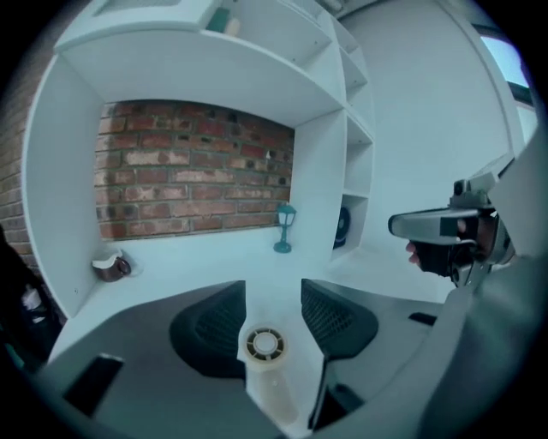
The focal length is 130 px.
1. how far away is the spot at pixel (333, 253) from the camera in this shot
Approx. 50.6 centimetres.
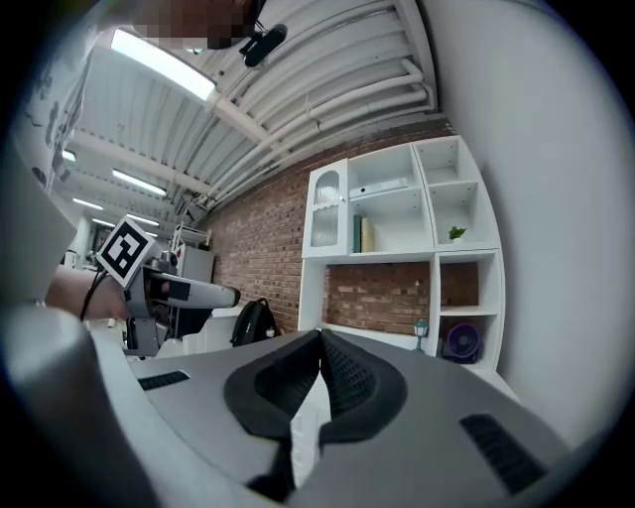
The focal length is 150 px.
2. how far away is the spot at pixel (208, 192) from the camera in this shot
Approx. 242.4 centimetres.
